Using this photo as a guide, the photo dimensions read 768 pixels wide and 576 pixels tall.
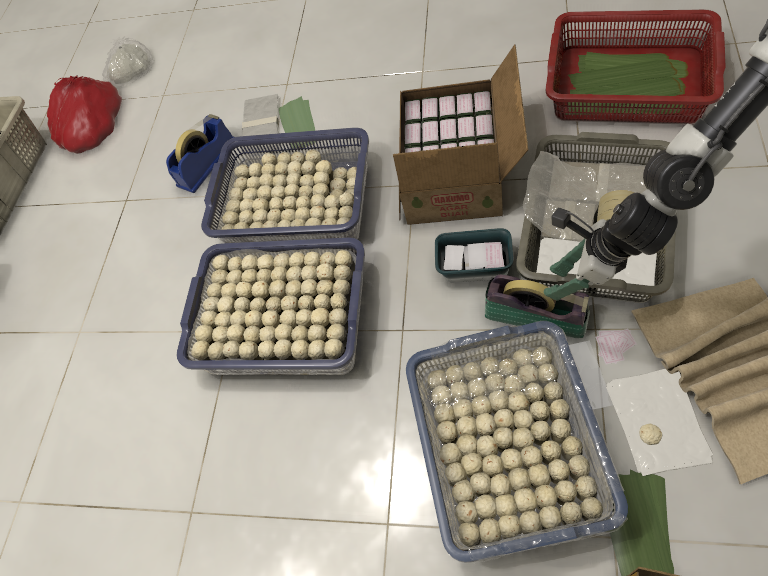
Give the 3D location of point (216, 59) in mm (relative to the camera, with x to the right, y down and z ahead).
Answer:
(-522, -713, 1948)

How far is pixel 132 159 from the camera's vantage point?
1.794 m

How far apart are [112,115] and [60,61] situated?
433 mm

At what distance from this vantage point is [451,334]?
52.43 inches

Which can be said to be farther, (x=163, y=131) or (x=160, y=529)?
(x=163, y=131)

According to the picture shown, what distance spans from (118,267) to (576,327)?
1.131m

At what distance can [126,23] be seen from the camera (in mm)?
2139

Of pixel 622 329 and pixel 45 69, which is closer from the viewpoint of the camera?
pixel 622 329

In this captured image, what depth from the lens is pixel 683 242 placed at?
1.335 meters

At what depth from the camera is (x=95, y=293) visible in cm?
157.4

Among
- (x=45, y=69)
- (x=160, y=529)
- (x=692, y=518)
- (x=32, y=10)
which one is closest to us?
(x=692, y=518)

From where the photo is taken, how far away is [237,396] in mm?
1355

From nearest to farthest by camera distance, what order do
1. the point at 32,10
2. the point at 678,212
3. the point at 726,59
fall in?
the point at 678,212 → the point at 726,59 → the point at 32,10

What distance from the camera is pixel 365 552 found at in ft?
3.765

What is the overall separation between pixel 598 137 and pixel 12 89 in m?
1.872

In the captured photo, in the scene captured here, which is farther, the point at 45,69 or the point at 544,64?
the point at 45,69

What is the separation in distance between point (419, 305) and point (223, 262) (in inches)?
17.95

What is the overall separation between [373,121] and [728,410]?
109.0 cm

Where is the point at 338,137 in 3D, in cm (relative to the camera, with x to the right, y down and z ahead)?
(-11.4, -37.7, 156.3)

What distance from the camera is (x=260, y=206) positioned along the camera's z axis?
152.7cm

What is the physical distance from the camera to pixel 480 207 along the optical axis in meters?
1.429

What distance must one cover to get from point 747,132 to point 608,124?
305mm

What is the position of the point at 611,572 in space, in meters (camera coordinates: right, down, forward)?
(0.385, 0.482, 1.057)
